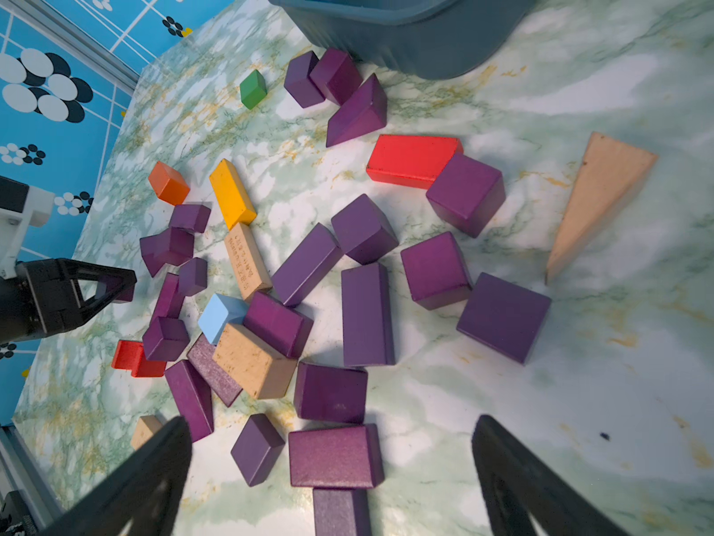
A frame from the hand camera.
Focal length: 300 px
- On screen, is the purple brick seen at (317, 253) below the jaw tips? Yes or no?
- No.
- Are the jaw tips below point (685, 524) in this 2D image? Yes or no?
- No.
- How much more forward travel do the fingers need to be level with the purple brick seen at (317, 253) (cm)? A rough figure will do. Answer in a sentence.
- The along-axis distance from the fingertips to the purple brick seen at (317, 253) works out to 14 cm.
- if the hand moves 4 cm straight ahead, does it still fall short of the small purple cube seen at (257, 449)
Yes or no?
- yes
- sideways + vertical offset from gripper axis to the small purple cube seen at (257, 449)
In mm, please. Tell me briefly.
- Go 46 mm to the left and 108 mm down.
